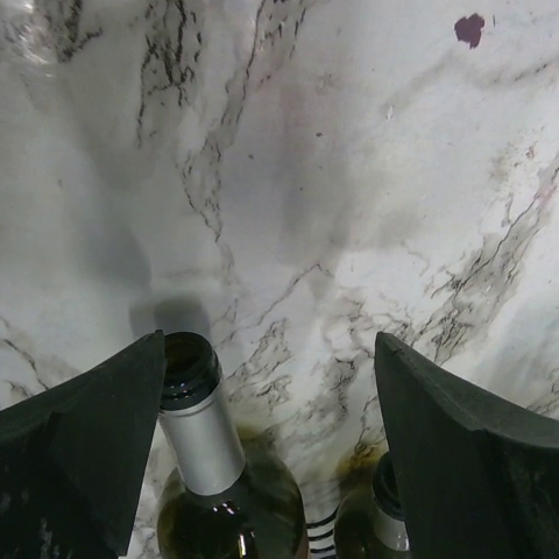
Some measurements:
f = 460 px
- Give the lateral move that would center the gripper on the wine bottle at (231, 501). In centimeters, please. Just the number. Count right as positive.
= -1.8
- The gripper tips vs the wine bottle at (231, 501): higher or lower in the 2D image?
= higher
